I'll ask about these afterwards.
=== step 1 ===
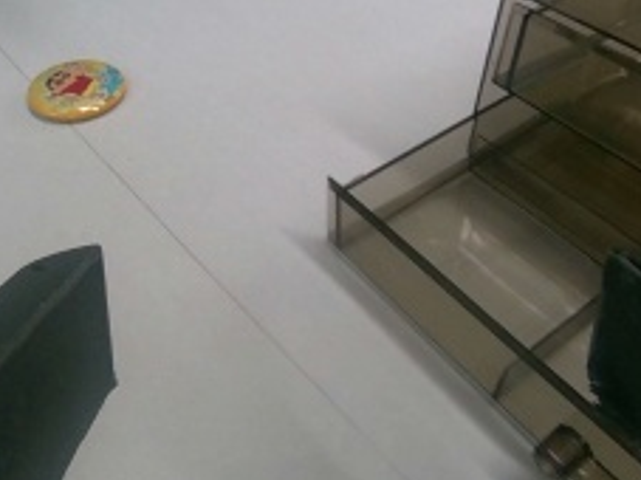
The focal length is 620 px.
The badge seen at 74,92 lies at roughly 27.2 cm from the camera.
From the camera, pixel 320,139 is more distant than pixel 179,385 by 7.8 cm.
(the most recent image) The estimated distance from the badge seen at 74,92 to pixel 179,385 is 15.7 cm.
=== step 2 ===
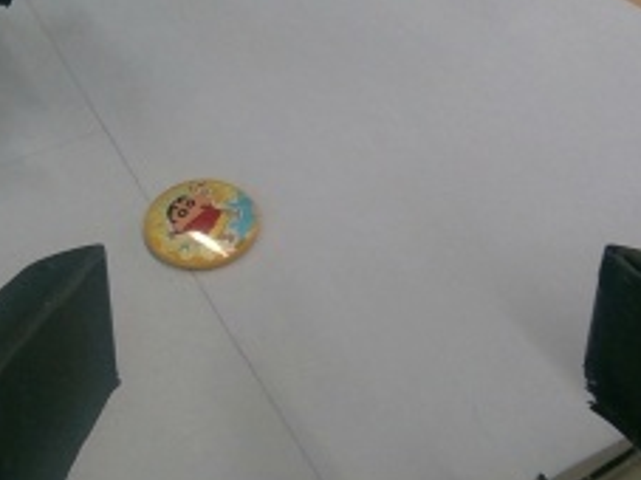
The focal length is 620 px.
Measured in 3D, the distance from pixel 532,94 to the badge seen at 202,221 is 17.5 cm.
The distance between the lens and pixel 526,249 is 23.8 cm.
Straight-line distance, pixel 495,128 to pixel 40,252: 20.3 cm.
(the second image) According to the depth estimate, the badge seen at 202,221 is 23.4 cm from the camera.
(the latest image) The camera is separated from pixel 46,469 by 7.3 cm.
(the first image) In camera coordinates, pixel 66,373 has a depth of 7.9 cm.
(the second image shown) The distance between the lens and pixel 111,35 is 32.4 cm.
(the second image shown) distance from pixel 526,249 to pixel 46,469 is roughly 20.1 cm
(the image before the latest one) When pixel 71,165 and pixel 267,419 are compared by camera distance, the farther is pixel 71,165.
